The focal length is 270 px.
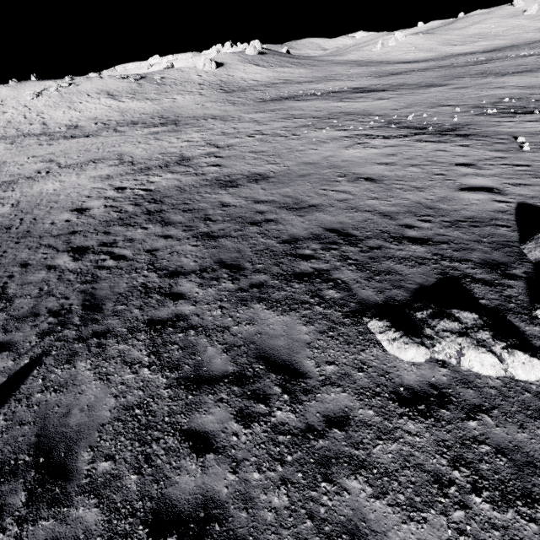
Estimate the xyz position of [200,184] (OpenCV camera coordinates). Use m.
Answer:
(-4.11, -5.06, 15.96)

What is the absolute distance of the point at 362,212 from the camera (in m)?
11.0

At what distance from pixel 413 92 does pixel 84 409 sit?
41.6 metres

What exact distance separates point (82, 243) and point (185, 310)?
728cm

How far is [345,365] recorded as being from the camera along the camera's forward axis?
534cm

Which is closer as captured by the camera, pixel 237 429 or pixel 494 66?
pixel 237 429

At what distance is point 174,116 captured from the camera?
34.9m

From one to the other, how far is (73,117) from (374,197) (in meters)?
46.2

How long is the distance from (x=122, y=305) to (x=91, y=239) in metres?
5.72

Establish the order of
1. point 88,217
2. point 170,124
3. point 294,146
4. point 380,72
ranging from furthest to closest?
point 380,72
point 170,124
point 294,146
point 88,217

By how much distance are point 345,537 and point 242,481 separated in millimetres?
1492

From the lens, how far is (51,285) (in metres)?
8.80

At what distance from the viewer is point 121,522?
369 cm

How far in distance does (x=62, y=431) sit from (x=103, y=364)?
4.57 feet

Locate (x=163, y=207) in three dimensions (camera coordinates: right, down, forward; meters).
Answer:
(-5.43, -3.20, 13.73)

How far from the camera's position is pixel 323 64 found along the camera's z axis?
67.9 meters

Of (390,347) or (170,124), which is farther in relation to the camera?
(170,124)

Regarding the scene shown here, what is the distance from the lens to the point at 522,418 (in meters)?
4.22

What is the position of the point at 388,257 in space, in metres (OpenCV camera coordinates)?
(3.62, -0.37, 8.25)

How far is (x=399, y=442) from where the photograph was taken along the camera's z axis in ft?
13.6

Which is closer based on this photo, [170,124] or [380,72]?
[170,124]

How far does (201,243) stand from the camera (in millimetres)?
10141

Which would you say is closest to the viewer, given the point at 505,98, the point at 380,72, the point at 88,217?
the point at 88,217
